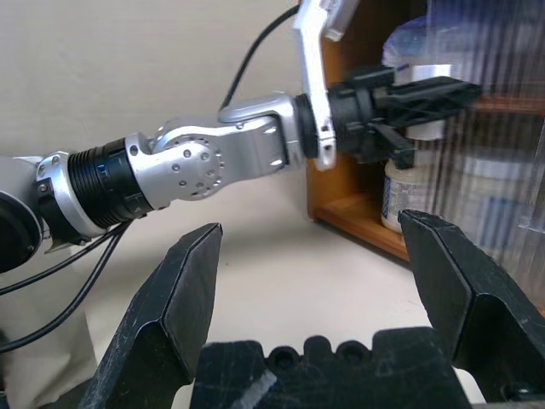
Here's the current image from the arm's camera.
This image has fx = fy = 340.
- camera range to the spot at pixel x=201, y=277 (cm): 8.8
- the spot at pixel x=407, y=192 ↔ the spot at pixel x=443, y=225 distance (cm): 21.7
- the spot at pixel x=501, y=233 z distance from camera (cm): 23.0
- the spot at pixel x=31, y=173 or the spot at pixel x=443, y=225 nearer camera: spot at pixel x=443, y=225
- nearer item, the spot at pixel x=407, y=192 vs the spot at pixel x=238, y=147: spot at pixel x=238, y=147
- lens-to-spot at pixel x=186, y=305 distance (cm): 7.6
